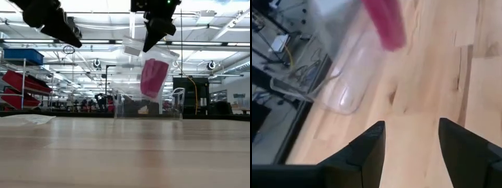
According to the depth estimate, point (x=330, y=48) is 0.533 meters from the camera.
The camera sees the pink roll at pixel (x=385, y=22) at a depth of 0.256 meters.
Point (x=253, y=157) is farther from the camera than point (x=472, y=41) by 1.711 meters.
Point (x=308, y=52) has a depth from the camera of 2.552 meters.
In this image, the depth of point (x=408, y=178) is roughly 0.261 meters.
